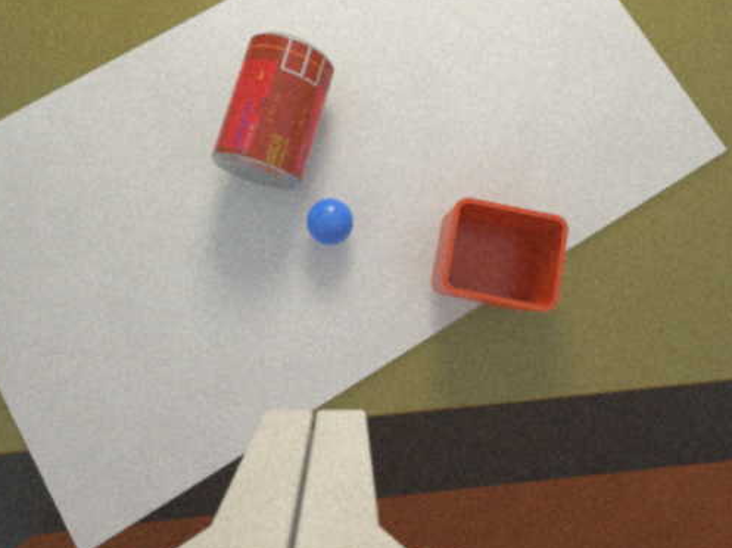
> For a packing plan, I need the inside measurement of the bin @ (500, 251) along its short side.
6.6cm
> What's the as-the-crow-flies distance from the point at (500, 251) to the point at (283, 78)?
23.1cm
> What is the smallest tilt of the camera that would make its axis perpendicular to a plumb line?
87 deg
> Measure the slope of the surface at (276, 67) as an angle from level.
0 deg
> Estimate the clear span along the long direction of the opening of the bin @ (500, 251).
8.0cm
